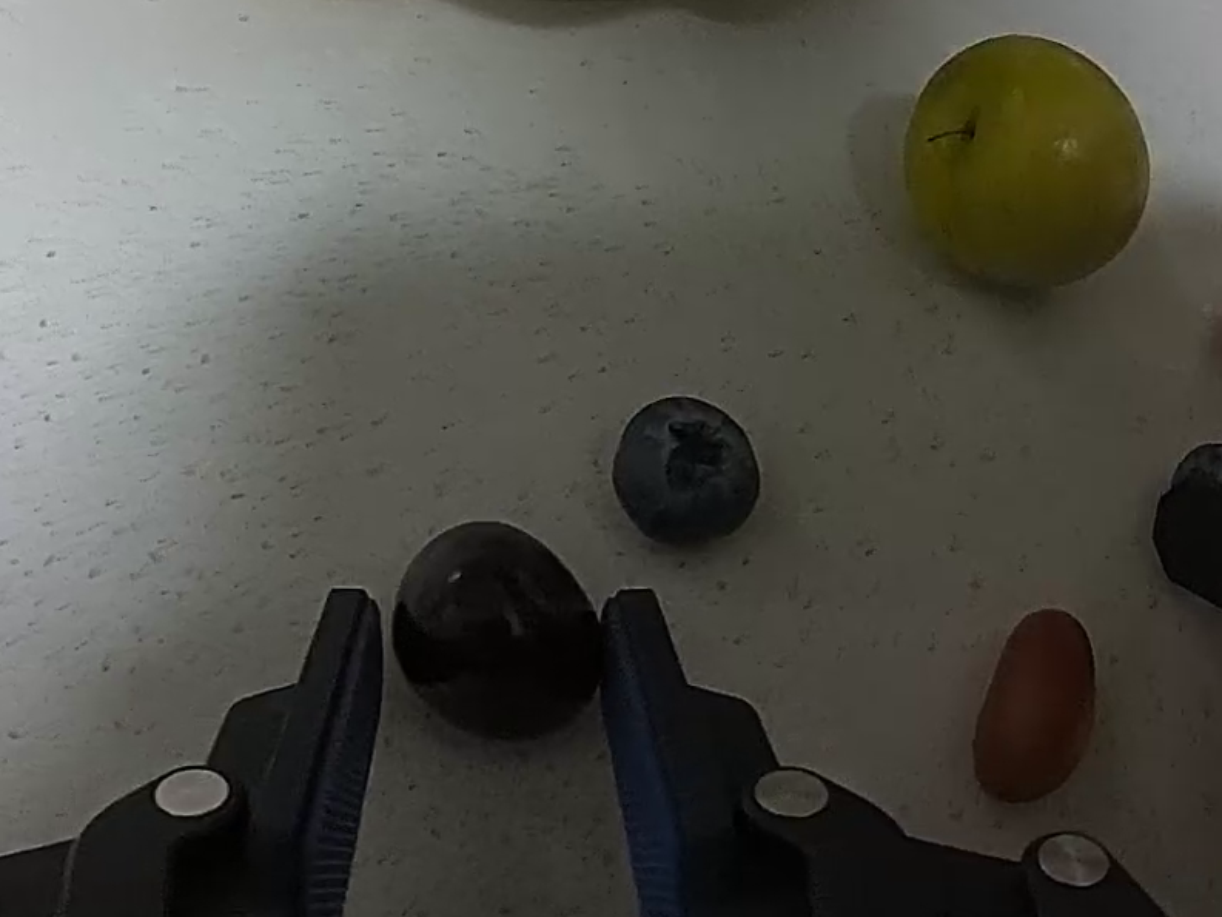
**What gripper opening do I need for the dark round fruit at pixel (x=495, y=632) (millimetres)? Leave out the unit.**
29

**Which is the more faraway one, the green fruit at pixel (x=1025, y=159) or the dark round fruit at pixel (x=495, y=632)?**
green fruit

